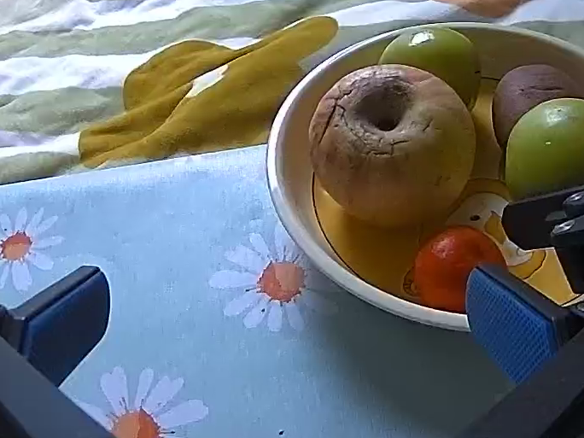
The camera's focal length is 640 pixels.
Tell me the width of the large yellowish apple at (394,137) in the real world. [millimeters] 71
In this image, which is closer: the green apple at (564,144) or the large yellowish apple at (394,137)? green apple
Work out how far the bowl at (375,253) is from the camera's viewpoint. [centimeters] 27.9
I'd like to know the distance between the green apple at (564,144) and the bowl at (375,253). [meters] 0.103
